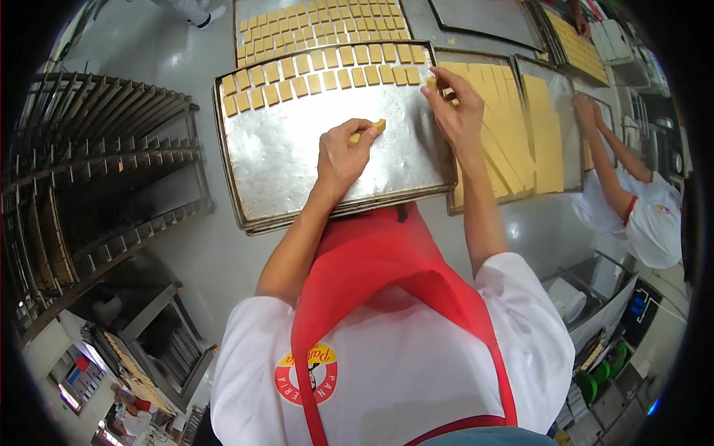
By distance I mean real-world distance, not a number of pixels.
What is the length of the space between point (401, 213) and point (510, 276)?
0.356 meters

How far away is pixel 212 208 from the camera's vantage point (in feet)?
3.918

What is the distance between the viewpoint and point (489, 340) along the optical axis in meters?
0.188

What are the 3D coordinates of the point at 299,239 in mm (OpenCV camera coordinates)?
(-76, 14, 343)

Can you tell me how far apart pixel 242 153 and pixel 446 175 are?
0.410 meters

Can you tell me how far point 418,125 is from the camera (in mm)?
402

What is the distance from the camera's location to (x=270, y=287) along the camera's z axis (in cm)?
35.5

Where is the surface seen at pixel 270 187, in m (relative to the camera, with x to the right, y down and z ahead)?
(-0.154, -0.084, 0.427)

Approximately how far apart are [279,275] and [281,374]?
18.7cm

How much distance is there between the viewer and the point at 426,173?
16.92 inches

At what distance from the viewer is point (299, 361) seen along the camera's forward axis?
0.196 metres

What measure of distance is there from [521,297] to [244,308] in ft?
1.242

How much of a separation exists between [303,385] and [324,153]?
299 mm

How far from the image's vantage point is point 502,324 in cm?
21.1

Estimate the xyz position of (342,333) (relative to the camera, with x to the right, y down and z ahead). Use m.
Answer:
(-0.007, 0.100, 0.207)

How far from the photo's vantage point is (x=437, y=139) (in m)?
0.410

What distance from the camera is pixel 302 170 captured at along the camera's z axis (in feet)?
1.400
